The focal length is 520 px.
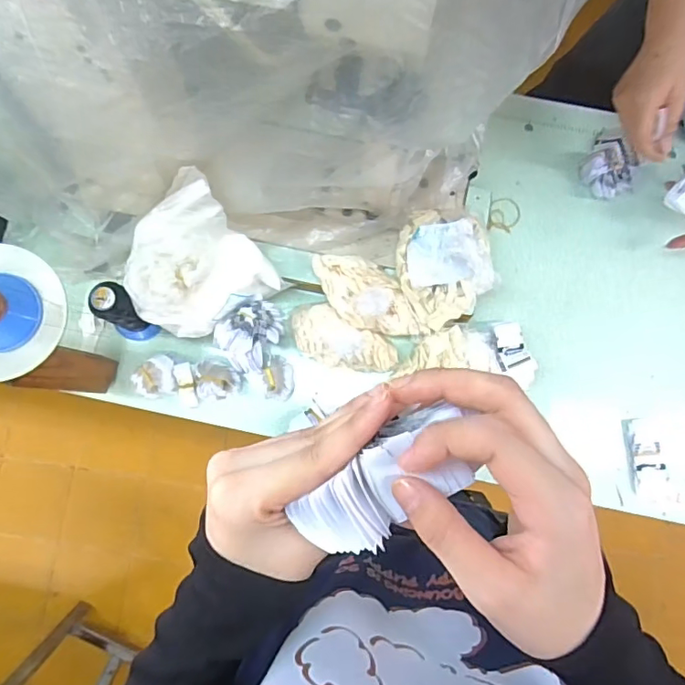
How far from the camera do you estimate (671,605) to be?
1276mm

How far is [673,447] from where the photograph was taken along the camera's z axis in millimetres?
656

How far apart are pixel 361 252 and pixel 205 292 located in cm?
20.7

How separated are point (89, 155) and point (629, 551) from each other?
1439 mm

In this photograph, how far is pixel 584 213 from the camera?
71.0cm

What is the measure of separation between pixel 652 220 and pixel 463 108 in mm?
393

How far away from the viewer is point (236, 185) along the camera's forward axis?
58.1cm

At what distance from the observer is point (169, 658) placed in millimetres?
263

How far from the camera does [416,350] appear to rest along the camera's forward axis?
662mm

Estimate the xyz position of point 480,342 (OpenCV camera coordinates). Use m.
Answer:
(0.172, -0.001, 0.649)

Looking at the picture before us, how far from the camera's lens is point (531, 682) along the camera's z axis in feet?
0.882

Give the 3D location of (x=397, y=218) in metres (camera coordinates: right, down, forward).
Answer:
(0.071, -0.159, 0.671)

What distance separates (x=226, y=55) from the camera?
39.0 centimetres

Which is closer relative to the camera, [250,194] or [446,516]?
[446,516]

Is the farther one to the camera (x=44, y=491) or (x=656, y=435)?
(x=44, y=491)

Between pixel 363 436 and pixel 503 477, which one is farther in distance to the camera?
pixel 363 436

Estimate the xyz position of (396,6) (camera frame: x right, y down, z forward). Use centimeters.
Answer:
(3.8, -23.5, 36.6)

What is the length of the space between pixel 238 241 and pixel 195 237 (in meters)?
0.052

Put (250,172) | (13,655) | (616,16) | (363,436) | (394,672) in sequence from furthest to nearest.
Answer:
1. (13,655)
2. (616,16)
3. (250,172)
4. (394,672)
5. (363,436)

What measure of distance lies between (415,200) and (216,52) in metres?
0.338

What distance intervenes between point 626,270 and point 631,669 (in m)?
0.581

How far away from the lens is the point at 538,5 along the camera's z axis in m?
0.423

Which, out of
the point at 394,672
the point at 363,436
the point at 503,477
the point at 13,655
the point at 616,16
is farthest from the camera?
the point at 13,655
